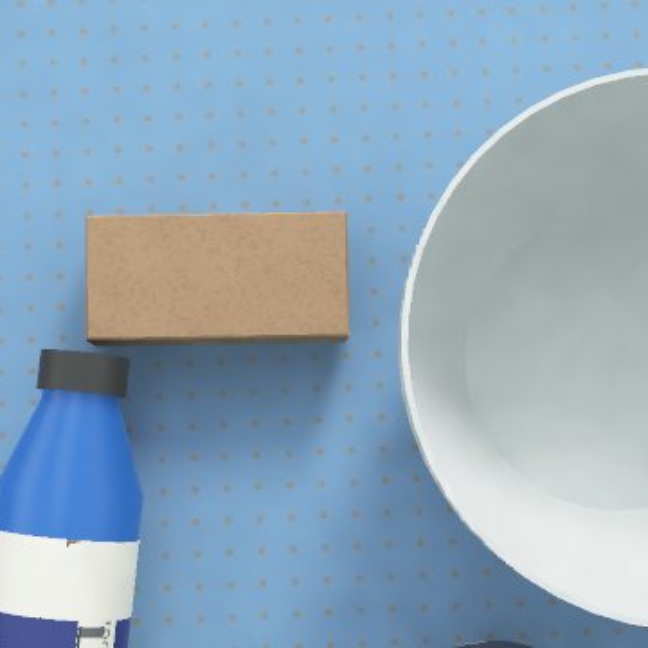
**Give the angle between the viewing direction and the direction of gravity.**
about 6 degrees

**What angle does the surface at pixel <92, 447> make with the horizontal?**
about 33 degrees

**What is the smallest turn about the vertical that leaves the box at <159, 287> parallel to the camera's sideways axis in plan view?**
about 1 degree

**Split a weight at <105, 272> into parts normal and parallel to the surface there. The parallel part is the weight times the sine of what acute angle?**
about 0 degrees

